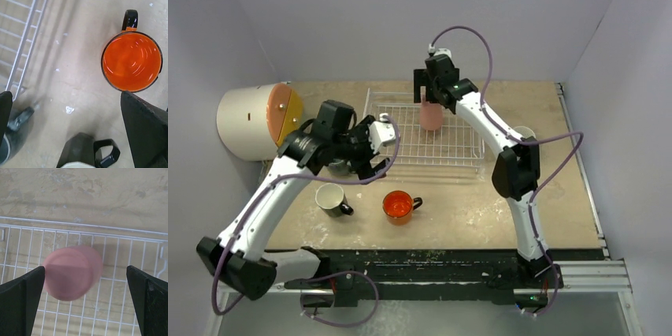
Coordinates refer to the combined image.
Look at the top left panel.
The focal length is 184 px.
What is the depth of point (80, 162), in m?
0.266
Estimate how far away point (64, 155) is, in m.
0.297
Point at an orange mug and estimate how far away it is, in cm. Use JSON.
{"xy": [132, 62], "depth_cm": 33.9}
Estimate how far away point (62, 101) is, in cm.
37.2
